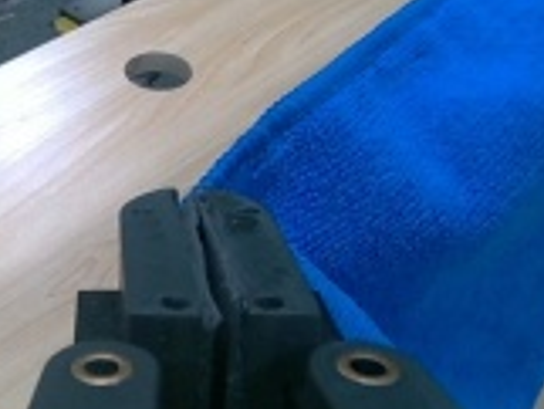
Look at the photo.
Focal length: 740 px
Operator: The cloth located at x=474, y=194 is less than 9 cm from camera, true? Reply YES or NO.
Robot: NO
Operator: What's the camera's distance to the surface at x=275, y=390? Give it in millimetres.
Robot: 80 mm
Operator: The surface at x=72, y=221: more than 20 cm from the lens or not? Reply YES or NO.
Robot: YES
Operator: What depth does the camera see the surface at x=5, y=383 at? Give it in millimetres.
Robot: 327 mm
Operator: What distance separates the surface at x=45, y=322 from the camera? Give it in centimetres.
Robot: 36 cm
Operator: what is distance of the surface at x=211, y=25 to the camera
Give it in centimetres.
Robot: 59 cm
